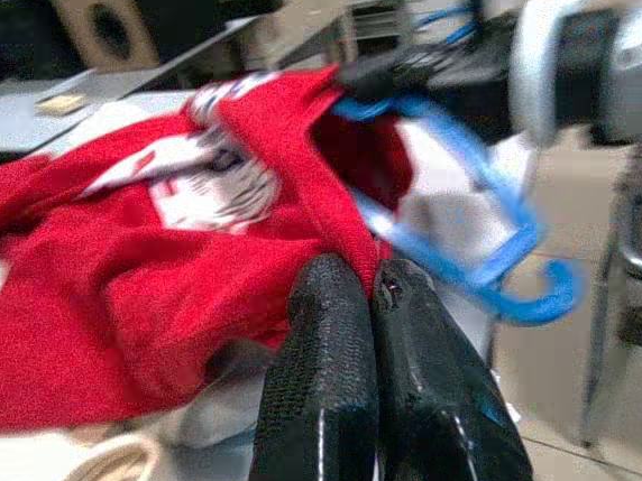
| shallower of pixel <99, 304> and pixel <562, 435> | Pixel <99, 304>. |
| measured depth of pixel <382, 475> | 6.1 cm. |
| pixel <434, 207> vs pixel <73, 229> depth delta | 12.4 cm. |
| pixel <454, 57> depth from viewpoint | 20.3 cm. |
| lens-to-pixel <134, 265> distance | 20.4 cm. |
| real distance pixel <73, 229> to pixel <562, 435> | 94.8 cm. |
